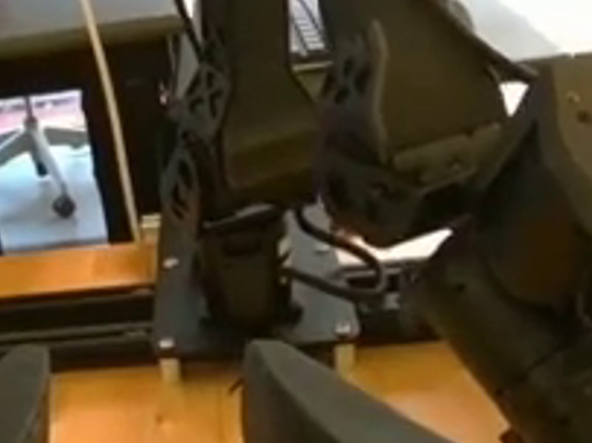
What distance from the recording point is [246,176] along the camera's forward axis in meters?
0.534

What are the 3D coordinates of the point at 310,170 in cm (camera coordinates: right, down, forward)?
(0.5, -2.9, 54.7)

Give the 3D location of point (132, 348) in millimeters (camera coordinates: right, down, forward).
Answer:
(-103, 80, 590)

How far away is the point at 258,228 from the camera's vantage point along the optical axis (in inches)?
22.18

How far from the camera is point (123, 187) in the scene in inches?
33.34

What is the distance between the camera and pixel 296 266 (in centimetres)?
63.9

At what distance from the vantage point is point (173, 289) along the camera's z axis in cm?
62.5

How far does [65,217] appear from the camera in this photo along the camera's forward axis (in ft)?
8.254

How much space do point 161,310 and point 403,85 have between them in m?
0.287

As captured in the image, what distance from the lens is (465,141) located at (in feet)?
1.215

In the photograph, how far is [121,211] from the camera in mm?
869

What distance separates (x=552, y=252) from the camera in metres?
0.338

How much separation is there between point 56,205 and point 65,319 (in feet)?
6.594

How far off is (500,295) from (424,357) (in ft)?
0.782

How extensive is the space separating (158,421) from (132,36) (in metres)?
0.382

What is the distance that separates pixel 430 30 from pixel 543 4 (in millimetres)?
2836

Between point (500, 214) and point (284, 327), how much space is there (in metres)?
0.254

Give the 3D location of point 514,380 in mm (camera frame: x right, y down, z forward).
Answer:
(73, 55, 355)
